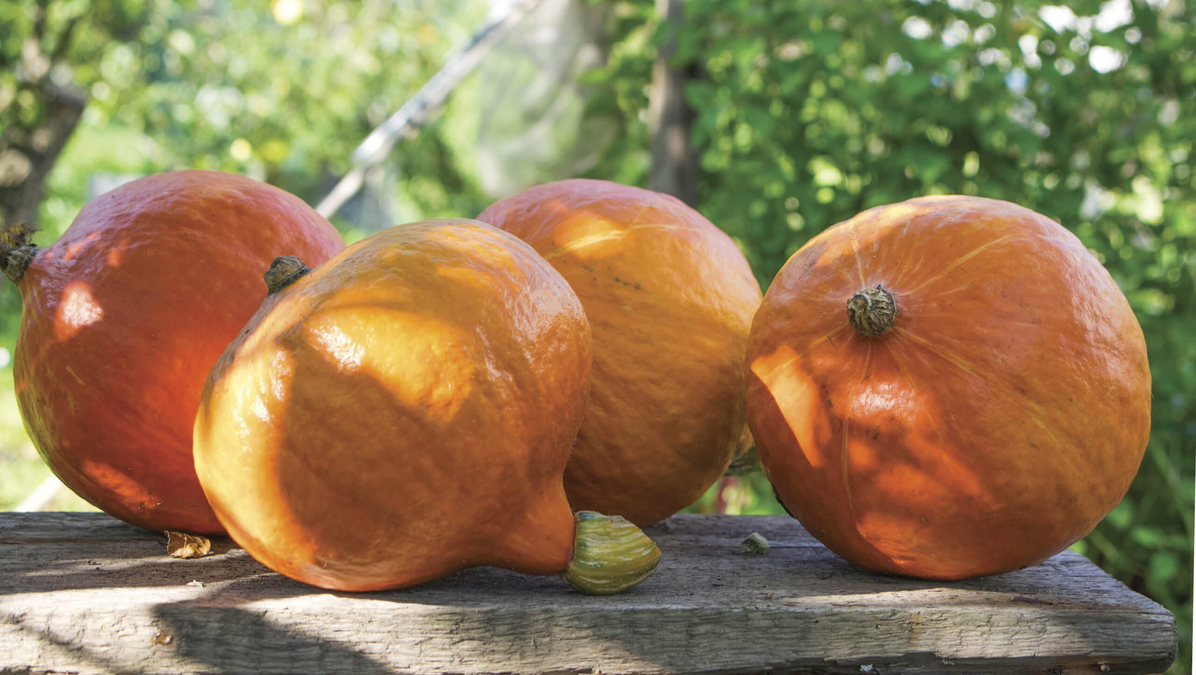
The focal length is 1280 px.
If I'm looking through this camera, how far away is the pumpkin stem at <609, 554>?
27 in

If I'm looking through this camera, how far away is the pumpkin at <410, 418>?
25 in

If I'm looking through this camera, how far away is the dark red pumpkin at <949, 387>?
27 in

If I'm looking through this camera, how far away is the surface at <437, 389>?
25 in

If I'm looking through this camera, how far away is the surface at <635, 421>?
31 in

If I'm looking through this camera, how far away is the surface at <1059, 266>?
28 in

